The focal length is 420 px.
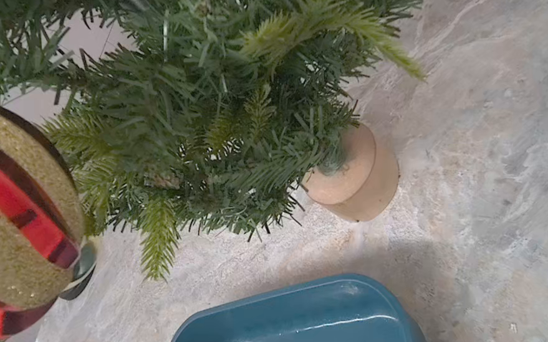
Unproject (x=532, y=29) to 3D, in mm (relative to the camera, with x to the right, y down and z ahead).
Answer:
(216, -110, 354)

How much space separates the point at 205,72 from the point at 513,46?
0.300 meters

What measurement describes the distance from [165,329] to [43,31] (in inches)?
16.21

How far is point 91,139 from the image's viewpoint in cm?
22.2

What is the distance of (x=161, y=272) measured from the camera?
0.760 feet

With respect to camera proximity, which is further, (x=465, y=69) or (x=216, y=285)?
(x=216, y=285)

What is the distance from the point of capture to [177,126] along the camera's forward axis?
0.175 metres

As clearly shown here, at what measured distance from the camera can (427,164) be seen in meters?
0.371

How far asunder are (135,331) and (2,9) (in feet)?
1.531

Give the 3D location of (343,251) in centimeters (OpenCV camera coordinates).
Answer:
(6.5, 7.2, 39.5)

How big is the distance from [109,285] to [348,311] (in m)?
0.414

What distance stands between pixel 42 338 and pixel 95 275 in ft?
0.517

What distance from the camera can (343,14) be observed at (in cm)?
19.6

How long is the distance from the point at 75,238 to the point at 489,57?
1.172ft

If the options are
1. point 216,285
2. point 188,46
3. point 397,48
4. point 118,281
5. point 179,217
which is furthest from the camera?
point 118,281

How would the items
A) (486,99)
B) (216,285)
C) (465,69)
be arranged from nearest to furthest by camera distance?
(486,99), (465,69), (216,285)

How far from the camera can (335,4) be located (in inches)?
7.47

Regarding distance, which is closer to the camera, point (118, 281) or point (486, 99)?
point (486, 99)

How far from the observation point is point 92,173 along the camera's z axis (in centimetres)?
22.5

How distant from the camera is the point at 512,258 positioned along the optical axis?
11.90 inches

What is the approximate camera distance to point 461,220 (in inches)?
13.20

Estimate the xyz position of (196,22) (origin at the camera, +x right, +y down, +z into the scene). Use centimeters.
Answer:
(-2.9, -5.1, 15.7)

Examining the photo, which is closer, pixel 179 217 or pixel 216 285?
pixel 179 217
